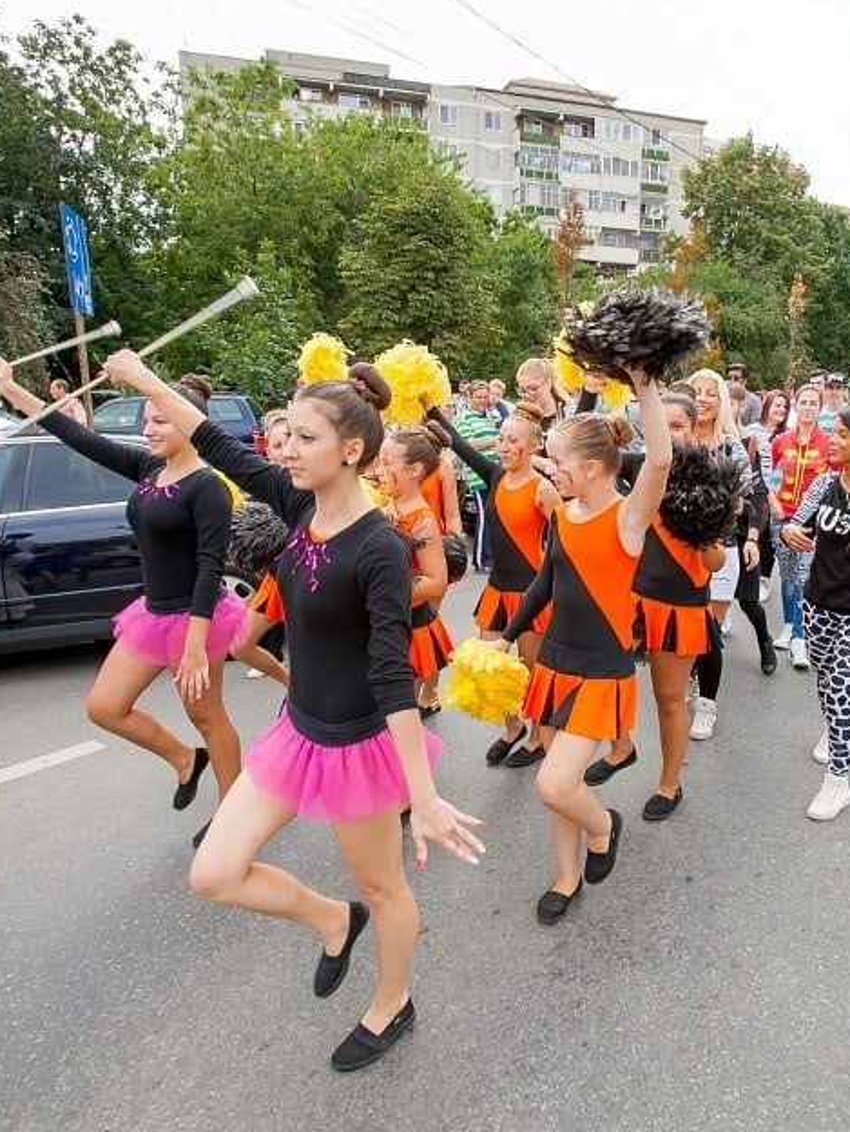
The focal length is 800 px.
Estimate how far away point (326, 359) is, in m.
3.912
